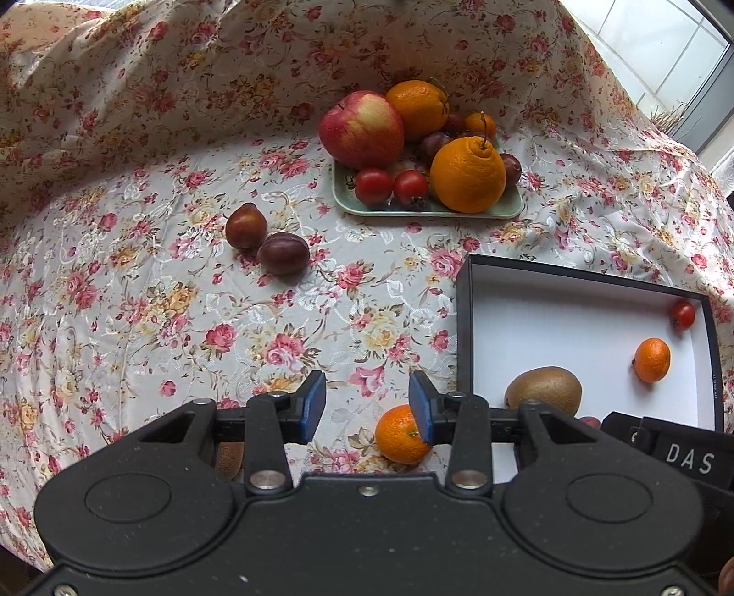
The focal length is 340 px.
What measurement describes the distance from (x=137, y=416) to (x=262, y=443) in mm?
221

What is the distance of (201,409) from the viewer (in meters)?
0.088

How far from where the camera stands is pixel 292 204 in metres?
0.300

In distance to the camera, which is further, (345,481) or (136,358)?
(136,358)

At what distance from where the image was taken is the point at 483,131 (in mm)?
327

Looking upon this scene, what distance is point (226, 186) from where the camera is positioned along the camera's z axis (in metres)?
0.305

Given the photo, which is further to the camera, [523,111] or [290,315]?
[523,111]

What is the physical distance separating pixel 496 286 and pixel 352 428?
0.161 meters

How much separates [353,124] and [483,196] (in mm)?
124

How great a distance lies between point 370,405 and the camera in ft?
0.778

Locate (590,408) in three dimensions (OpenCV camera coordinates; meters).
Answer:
(0.189, 0.094, 0.240)

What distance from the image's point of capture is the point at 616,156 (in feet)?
1.238

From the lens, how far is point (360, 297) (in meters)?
0.268

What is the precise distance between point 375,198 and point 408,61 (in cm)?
16.3

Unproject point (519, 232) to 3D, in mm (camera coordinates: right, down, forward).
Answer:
(138, -61, 293)

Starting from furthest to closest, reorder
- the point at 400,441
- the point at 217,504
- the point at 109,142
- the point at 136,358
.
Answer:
the point at 109,142 > the point at 136,358 > the point at 400,441 > the point at 217,504

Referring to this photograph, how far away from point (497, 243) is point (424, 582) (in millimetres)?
294

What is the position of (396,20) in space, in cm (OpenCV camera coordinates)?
(2.5, -27.1, 25.1)

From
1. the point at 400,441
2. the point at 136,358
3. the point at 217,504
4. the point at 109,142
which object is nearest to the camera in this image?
the point at 217,504

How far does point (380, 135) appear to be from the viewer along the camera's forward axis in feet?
0.863

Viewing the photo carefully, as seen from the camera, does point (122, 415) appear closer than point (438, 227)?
Yes

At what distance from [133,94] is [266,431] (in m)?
0.376

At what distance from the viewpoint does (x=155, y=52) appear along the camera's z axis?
0.224m
